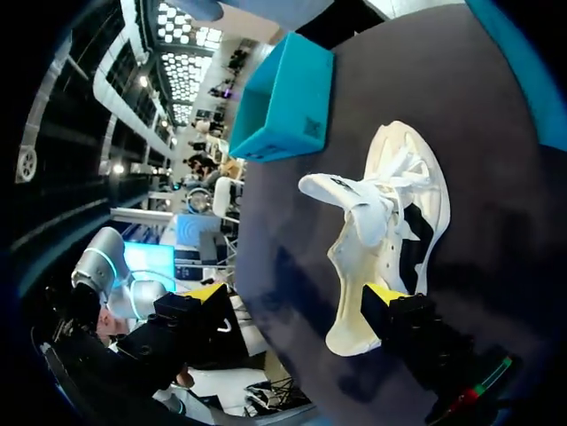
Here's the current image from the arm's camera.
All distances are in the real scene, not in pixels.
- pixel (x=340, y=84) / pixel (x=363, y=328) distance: 0.5 m
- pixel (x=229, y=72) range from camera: 5.2 m
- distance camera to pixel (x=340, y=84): 0.3 m
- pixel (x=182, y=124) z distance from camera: 5.9 m
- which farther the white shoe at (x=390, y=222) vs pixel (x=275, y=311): pixel (x=275, y=311)
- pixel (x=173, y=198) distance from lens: 5.8 m
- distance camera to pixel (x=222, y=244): 2.7 m
